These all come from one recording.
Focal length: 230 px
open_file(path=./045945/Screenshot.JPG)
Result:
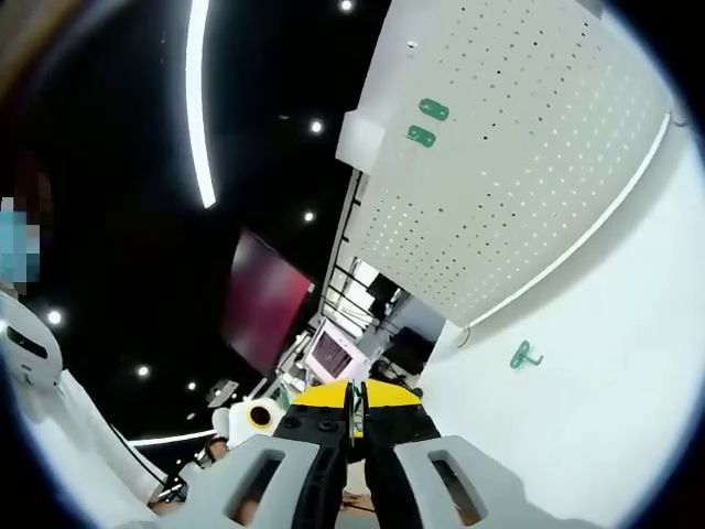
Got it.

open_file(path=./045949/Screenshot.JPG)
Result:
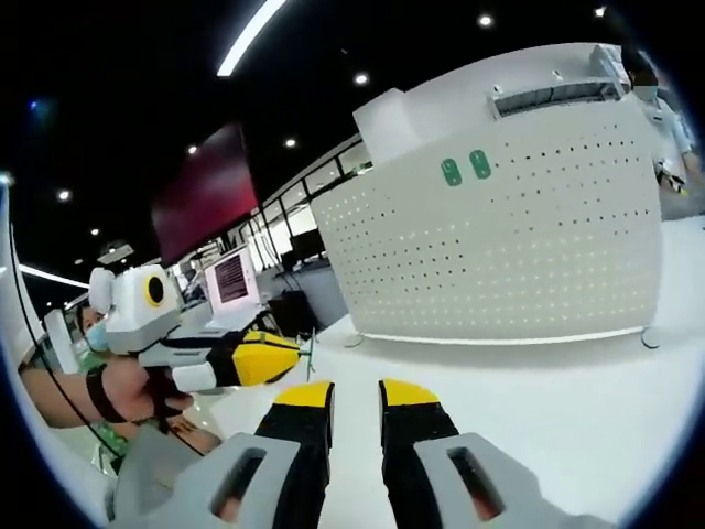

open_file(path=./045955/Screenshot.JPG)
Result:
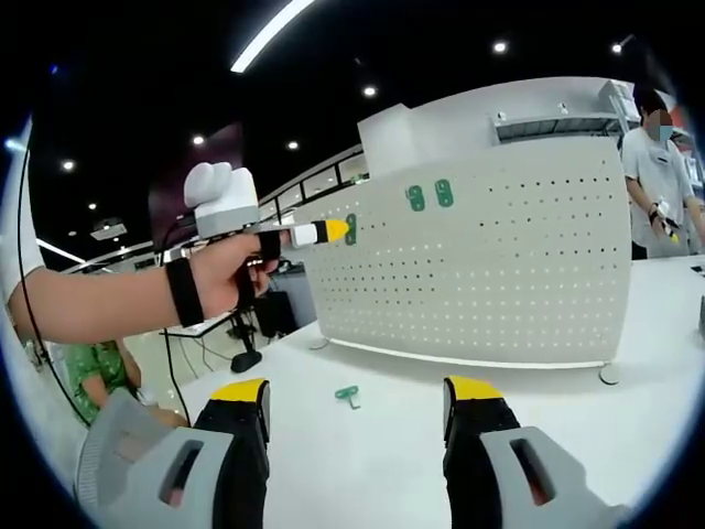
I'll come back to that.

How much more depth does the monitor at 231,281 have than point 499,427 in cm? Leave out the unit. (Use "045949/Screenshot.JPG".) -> 60.8
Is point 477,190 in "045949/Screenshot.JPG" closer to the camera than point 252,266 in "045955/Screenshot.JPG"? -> No
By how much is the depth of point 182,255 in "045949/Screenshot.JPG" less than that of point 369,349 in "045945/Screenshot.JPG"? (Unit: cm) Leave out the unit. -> 405.1
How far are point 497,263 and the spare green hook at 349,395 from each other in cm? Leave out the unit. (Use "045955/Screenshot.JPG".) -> 33.3
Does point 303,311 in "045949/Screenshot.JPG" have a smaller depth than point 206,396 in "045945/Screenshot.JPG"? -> Yes
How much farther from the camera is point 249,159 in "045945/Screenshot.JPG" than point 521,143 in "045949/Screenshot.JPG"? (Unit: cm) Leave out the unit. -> 208.0
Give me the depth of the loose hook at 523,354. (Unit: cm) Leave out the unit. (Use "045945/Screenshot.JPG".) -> 25.6
